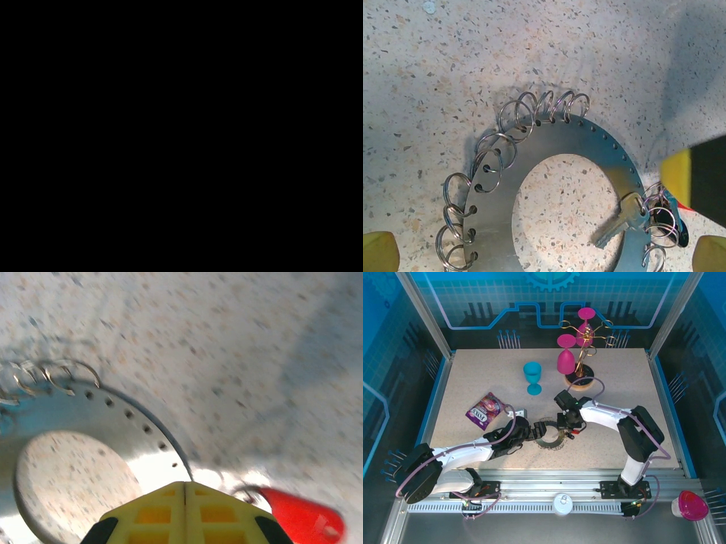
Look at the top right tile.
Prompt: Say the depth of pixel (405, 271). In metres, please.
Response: Its depth is about 0.133 metres.

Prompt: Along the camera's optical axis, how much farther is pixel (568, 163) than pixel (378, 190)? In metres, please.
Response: 0.059 metres.

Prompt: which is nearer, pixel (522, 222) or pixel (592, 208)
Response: Pretty sure it's pixel (522, 222).

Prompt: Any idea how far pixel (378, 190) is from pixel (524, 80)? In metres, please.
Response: Straight line: 0.104 metres.

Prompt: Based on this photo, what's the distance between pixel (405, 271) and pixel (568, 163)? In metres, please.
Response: Around 0.109 metres.

